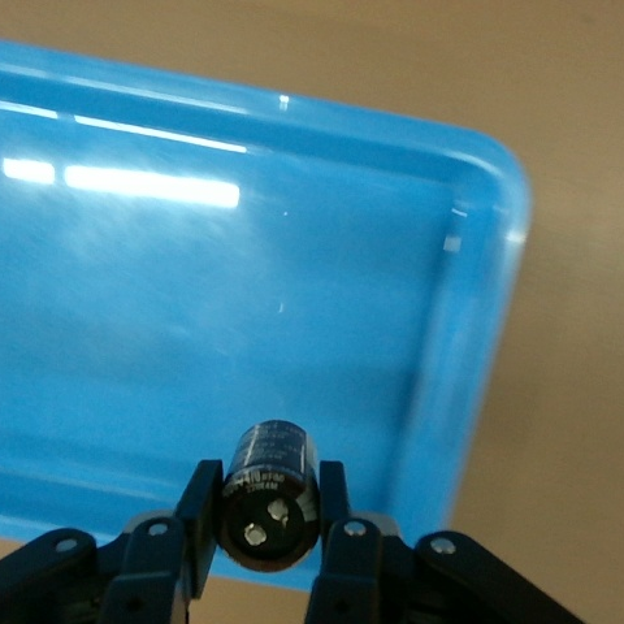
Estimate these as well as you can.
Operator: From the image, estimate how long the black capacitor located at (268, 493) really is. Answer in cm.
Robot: Roughly 4.6 cm.
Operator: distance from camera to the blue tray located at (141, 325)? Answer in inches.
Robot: Roughly 11.4 in.
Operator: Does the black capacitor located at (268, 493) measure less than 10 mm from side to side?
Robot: No.
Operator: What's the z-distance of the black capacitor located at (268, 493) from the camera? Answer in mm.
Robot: Roughly 134 mm.
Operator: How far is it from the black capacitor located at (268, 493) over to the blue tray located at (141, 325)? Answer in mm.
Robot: Roughly 182 mm.
